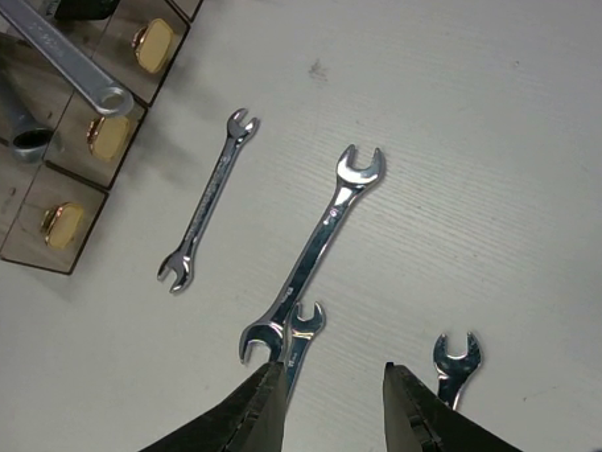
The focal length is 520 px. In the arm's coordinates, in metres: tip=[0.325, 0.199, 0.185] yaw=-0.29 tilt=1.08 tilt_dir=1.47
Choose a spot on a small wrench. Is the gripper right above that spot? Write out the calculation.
Small wrench: pixel (302, 329)
Where the gripper would land: (436, 390)
Error right in the picture ≈ -0.088 m
Error up in the picture ≈ 0.042 m
Picture right, in the arm's axes = (cos(yaw), sin(yaw)) = (cos(-0.29), sin(-0.29)) = (0.958, -0.286)
Picture up, in the arm's axes = (-sin(yaw), cos(yaw)) = (0.286, 0.958)
Move = error right * picture right + error up * picture up = -0.088 * (0.958, -0.286) + 0.042 * (0.286, 0.958) = (-0.072, 0.065) m
Goal = tip + move = (0.325, 0.199) + (-0.072, 0.065) = (0.253, 0.264) m
Length of the move = sqrt((-0.072)^2 + 0.065^2) = 0.097 m
Lined up (within 0.02 m)? 0.097 >= 0.02, so no
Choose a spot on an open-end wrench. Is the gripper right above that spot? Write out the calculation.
Open-end wrench: pixel (456, 370)
Where the gripper would land: (436, 390)
Error right in the picture ≈ 0.013 m
Error up in the picture ≈ 0.012 m
Picture right, in the arm's axes = (cos(yaw), sin(yaw)) = (cos(-0.29), sin(-0.29)) = (0.958, -0.286)
Picture up, in the arm's axes = (-sin(yaw), cos(yaw)) = (0.286, 0.958)
Move = error right * picture right + error up * picture up = 0.013 * (0.958, -0.286) + 0.012 * (0.286, 0.958) = (0.016, 0.008) m
Goal = tip + move = (0.325, 0.199) + (0.016, 0.008) = (0.341, 0.207) m
Length of the move = sqrt(0.016^2 + 0.008^2) = 0.018 m
Lined up (within 0.02 m)? 0.018 < 0.02, so yes
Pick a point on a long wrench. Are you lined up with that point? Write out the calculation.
Long wrench: pixel (108, 98)
Where the gripper would land: (436, 390)
Error right in the picture ≈ -0.203 m
Error up in the picture ≈ 0.197 m
Picture right, in the arm's axes = (cos(yaw), sin(yaw)) = (cos(-0.29), sin(-0.29)) = (0.958, -0.286)
Picture up, in the arm's axes = (-sin(yaw), cos(yaw)) = (0.286, 0.958)
Move = error right * picture right + error up * picture up = -0.203 * (0.958, -0.286) + 0.197 * (0.286, 0.958) = (-0.138, 0.247) m
Goal = tip + move = (0.325, 0.199) + (-0.138, 0.247) = (0.187, 0.446) m
Length of the move = sqrt((-0.138)^2 + 0.247^2) = 0.283 m
Lined up (within 0.02 m)? 0.283 >= 0.02, so no
